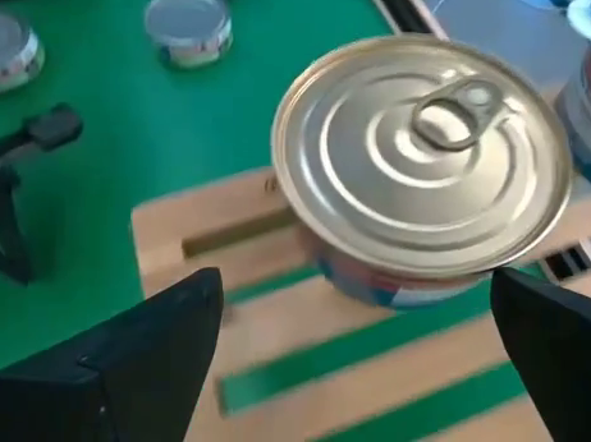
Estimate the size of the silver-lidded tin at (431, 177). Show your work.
Physical span: about 8.7 cm
Edges: (359, 41), (485, 279)
Span in pixels = sqrt((485 - 359)^2 + (279 - 41)^2) = 269 px
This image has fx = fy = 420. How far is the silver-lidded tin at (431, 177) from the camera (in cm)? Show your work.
Distance from the camera = focal length * physical span / span in pixels = 420 * 8.7 / 269 = 13.6 cm
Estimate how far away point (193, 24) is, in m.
0.407
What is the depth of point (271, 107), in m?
0.402
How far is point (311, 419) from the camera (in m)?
0.125
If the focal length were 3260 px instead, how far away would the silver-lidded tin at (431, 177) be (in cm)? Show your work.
Distance from the camera = focal length * physical span / span in pixels = 3260 * 8.7 / 269 = 105.4 cm
